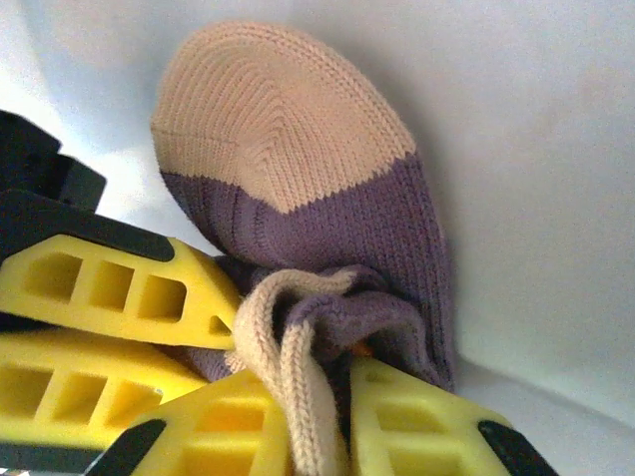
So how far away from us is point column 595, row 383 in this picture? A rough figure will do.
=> It's 8 cm away.
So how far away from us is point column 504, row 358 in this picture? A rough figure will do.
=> It's 9 cm away.
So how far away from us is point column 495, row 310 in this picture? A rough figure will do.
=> It's 9 cm away.
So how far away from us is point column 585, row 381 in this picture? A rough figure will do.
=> It's 8 cm away.
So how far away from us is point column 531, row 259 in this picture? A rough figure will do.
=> It's 8 cm away.
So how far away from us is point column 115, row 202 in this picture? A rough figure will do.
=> It's 23 cm away.
